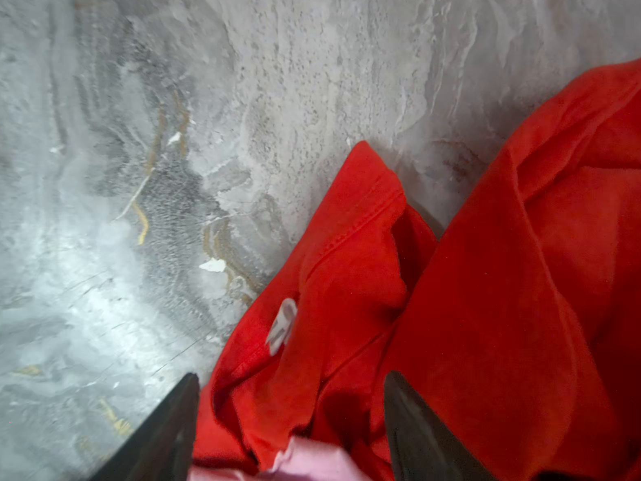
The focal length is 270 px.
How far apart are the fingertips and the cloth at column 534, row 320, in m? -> Approx. 0.089m.
